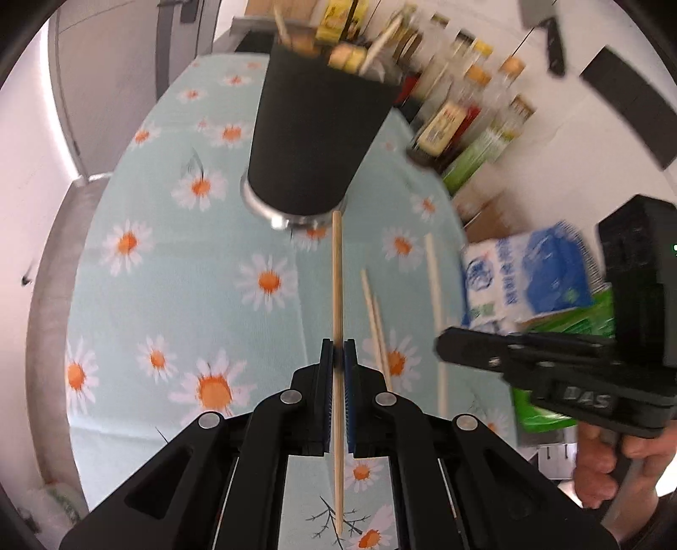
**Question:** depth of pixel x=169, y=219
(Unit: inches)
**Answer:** ~8.2 in

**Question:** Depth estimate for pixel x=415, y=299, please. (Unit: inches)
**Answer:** ~10.5 in

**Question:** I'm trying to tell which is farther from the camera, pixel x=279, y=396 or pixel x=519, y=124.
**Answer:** Pixel x=519, y=124

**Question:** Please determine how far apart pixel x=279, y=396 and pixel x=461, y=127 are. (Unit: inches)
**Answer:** ~16.4 in

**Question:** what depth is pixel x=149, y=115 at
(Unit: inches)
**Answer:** ~10.0 in

